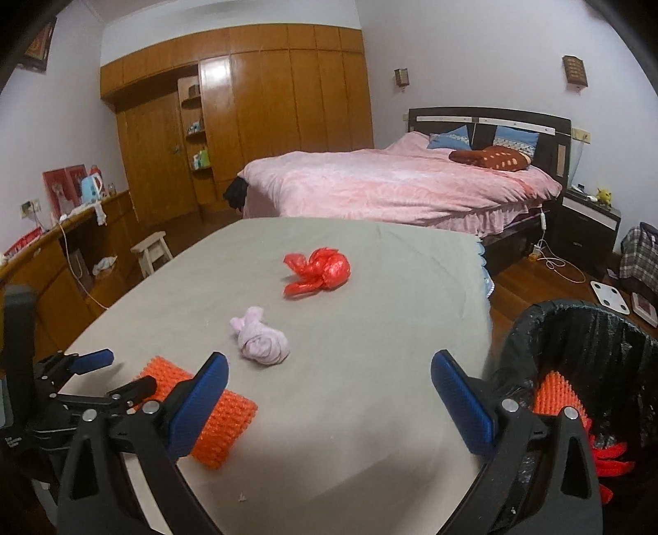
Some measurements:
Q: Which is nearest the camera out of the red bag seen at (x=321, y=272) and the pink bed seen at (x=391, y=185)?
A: The red bag
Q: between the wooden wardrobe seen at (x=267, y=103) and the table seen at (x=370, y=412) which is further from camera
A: The wooden wardrobe
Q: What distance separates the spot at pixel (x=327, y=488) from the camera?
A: ~12.2cm
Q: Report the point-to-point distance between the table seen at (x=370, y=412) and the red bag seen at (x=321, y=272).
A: ~17.7cm
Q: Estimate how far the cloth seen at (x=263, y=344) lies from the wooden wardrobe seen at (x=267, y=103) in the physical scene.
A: ~333.7cm
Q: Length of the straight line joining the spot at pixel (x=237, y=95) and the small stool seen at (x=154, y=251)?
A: ~217.0cm
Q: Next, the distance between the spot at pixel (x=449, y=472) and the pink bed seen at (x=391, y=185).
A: ~80.0cm
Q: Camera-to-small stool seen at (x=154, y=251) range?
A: ~159.9cm
